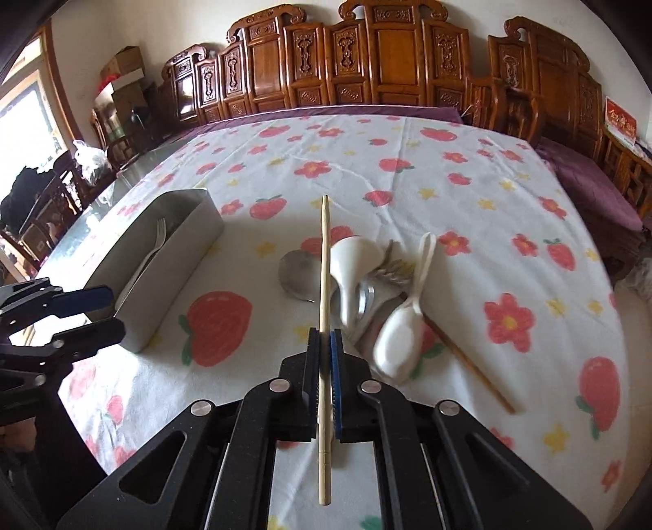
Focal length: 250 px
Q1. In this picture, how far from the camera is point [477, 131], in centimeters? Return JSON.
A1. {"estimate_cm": 43.4}

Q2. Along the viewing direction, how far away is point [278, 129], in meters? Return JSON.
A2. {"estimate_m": 0.542}

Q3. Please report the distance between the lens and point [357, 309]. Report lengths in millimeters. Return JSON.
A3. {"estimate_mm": 192}

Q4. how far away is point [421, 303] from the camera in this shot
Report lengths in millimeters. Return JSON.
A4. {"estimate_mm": 197}

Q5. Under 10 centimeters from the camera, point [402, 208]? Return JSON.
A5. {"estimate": false}

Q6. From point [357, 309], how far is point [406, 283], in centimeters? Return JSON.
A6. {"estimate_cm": 4.5}

